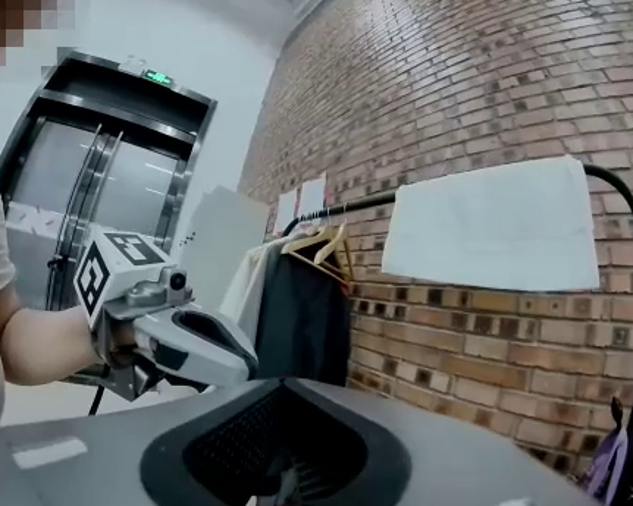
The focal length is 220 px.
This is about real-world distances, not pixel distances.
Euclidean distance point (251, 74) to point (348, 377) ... 3.69 m
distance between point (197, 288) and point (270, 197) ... 0.86 m
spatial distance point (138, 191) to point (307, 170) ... 1.84 m
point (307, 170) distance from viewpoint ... 1.36 m
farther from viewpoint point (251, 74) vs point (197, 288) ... point (251, 74)
